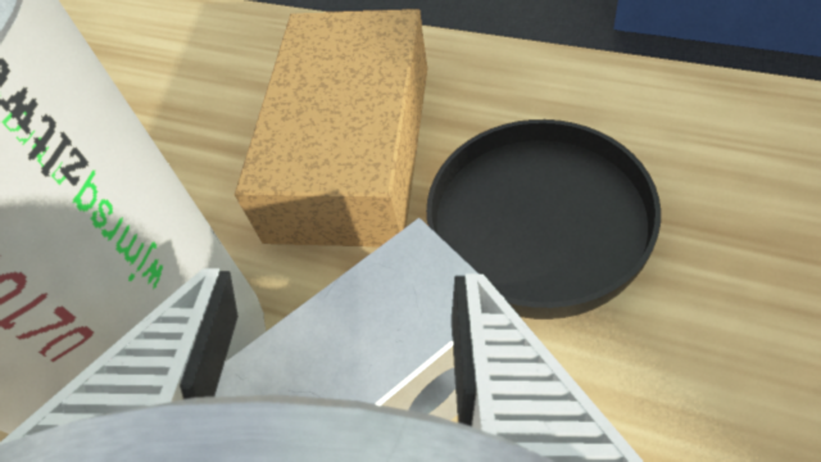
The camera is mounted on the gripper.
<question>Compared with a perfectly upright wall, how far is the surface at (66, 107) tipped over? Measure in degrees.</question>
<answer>0 degrees</answer>
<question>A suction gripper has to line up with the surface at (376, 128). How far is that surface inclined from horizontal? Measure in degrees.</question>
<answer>0 degrees</answer>
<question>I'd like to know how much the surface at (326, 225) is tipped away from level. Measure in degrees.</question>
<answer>90 degrees</answer>
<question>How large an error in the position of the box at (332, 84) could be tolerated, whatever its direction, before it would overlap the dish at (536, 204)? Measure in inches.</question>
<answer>0.3 inches</answer>
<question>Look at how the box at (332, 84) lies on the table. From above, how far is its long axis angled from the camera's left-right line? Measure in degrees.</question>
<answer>84 degrees</answer>
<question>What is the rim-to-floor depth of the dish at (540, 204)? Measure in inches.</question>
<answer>0.3 inches</answer>
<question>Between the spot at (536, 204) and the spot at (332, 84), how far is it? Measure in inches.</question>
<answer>2.9 inches</answer>
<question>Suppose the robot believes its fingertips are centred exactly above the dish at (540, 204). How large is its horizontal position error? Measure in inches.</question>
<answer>2.8 inches</answer>
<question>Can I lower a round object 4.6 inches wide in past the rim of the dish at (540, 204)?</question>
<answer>no</answer>
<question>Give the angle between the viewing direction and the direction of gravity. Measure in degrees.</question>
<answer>34 degrees</answer>
